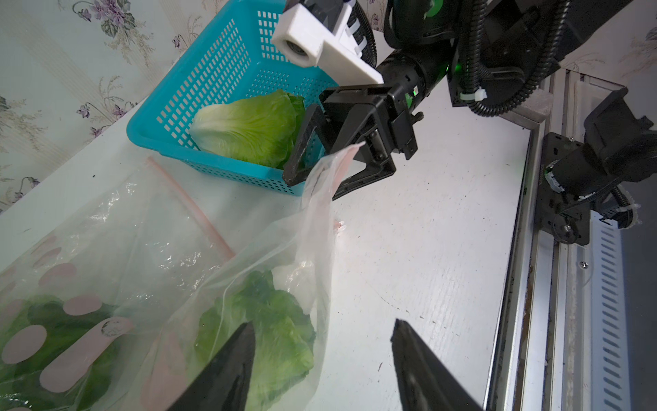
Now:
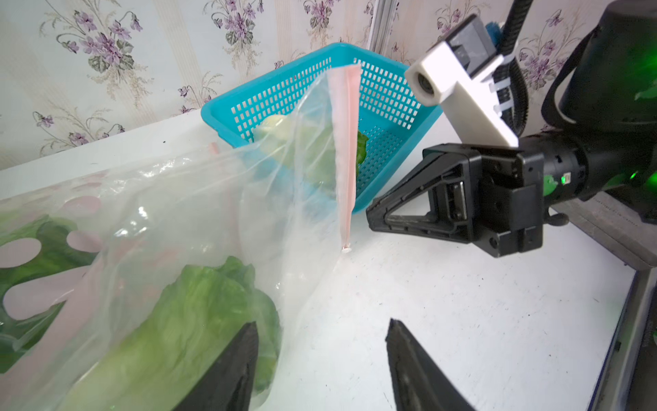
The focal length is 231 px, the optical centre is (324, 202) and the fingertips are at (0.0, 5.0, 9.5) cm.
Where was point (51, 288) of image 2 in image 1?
[79, 354]
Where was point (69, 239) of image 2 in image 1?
[67, 310]
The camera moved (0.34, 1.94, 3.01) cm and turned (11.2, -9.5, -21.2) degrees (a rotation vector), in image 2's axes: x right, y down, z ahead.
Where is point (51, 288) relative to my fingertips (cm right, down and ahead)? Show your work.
Same point in image 1: (79, 354)
Lens distortion: small, but non-square pixels can throw off triangulation
Depth ~ 17.6 cm
Right of the camera ~ -20.9 cm
Down from the camera ~ 6.2 cm
Offset = (right, down, depth) - fingertips = (-20.9, 6.2, 17.6) - (0.0, 5.0, 9.5) = (-20.9, 1.2, 8.1) cm
Between the fingers? no
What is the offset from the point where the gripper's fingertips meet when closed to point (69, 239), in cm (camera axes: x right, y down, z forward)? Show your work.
Same point in image 1: (67, 310)
Lens distortion: small, but non-square pixels can throw off triangulation
Depth ~ 21.4 cm
Right of the camera ~ -23.8 cm
Down from the camera ~ 3.3 cm
Offset = (right, down, depth) - fingertips = (-23.8, 3.3, 21.4) - (0.0, 5.0, 9.5) = (-23.8, -1.7, 11.9) cm
Between the fingers? no
